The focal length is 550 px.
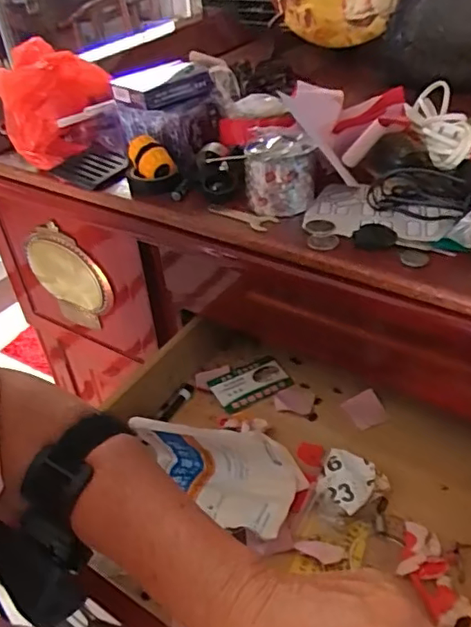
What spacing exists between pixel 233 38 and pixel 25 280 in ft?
1.787

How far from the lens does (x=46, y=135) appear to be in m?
0.576

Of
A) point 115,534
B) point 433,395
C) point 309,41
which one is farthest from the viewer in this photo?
point 309,41

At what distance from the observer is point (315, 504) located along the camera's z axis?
0.489m

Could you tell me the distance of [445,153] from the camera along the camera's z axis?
46.0 centimetres

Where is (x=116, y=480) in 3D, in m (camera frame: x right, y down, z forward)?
(-0.064, 0.090, 0.288)

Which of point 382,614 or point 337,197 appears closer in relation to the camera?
point 382,614

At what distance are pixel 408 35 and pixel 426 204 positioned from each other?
345 millimetres

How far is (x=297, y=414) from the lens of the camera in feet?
1.950

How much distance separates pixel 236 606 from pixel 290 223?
1.048 ft

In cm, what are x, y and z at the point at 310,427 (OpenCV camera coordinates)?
(8.1, 12.3, 58.2)

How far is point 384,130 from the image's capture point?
1.560 ft

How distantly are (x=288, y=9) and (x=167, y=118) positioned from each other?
0.396 meters

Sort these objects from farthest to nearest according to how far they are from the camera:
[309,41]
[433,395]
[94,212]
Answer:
[309,41]
[94,212]
[433,395]

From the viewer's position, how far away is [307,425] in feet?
1.910

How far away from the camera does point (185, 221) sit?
501 mm

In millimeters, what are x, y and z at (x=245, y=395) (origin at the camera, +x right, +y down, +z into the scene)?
(11, 95, 622)

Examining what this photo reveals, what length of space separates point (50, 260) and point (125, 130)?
196mm

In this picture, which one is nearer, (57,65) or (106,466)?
(106,466)

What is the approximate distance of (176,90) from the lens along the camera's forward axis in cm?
55.0

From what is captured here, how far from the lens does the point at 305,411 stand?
1.972ft

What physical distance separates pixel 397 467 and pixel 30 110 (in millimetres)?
517

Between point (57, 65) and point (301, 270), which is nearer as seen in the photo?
point (301, 270)
